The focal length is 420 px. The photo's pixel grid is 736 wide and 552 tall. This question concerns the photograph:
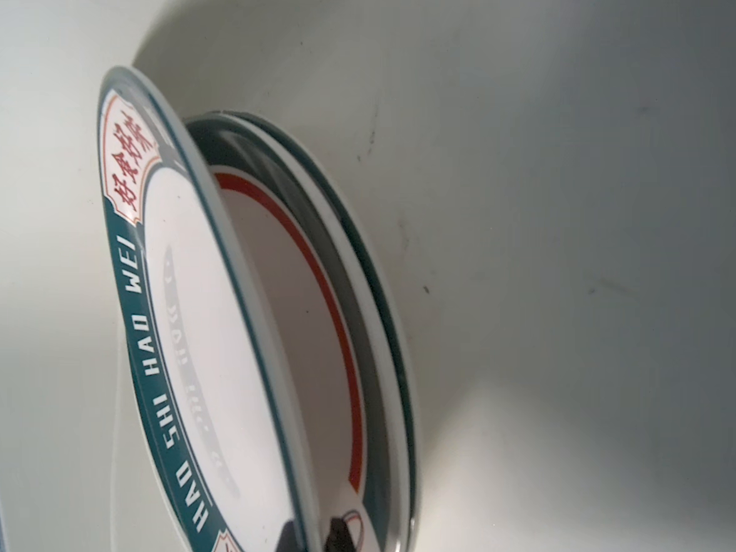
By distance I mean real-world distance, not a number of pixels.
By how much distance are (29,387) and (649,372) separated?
258mm

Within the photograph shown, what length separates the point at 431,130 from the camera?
0.342 feet

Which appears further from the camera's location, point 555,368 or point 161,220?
point 161,220

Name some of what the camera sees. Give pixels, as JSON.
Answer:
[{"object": "plate beneath", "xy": [349, 271]}]

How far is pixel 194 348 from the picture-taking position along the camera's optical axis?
16.6 cm

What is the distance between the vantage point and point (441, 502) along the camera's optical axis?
115 millimetres

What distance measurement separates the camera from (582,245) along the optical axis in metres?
0.088

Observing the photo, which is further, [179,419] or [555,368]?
[179,419]

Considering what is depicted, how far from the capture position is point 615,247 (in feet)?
0.279

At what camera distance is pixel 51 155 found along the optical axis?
162mm

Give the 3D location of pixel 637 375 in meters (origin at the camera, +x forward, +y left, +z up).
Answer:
(0.084, -0.048, -0.017)

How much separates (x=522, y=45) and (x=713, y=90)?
1.25 inches

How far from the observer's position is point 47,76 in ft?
0.437

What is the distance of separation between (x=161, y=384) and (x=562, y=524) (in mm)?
166

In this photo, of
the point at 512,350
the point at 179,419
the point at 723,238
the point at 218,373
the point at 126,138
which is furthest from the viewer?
the point at 179,419

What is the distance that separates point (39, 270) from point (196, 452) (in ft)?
0.386

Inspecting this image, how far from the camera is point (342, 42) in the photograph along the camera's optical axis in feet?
0.370

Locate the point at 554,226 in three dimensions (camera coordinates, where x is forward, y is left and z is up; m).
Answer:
(0.091, -0.036, 0.009)
